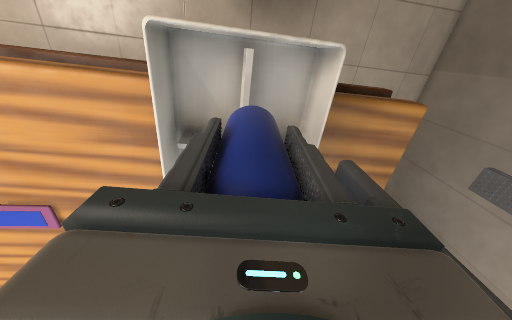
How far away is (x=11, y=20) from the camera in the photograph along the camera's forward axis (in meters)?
0.84

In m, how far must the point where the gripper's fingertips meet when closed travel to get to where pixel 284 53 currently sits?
0.21

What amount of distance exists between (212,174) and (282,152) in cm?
5.7

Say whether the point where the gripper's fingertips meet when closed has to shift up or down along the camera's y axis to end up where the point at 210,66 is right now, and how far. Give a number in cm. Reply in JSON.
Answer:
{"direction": "up", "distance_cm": 13.0}

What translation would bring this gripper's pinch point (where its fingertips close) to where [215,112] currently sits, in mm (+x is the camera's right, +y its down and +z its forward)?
(-75, -61, 166)

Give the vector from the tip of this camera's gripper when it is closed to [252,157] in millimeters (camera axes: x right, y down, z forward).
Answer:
(0, 27, -79)

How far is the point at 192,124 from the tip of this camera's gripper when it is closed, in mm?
215

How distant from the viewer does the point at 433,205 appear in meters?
1.07

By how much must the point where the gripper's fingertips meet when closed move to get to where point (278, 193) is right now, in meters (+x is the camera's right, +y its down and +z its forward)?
(0.015, 0.048, -0.097)

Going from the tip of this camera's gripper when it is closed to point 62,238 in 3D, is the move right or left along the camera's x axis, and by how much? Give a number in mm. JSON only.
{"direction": "left", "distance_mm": 52}

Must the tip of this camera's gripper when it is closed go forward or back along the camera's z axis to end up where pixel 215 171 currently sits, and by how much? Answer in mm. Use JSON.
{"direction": "back", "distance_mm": 75}

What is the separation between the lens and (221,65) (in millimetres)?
334

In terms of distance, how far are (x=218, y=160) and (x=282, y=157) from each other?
0.155ft

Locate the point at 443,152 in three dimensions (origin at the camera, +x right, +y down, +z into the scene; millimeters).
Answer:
(989, -40, 1033)

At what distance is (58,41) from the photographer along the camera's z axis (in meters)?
0.89

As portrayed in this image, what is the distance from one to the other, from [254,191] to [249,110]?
0.14 meters

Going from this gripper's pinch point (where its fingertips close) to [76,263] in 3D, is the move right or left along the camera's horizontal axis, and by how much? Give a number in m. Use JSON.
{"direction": "left", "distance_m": 0.043}

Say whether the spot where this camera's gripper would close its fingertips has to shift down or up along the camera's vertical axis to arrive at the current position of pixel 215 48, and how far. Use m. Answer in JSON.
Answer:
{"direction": "up", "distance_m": 0.154}

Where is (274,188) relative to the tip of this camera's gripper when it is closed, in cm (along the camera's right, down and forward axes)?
(1.3, 4.5, -9.6)

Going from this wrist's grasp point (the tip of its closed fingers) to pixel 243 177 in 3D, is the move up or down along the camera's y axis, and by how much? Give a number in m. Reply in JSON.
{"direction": "down", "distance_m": 0.039}
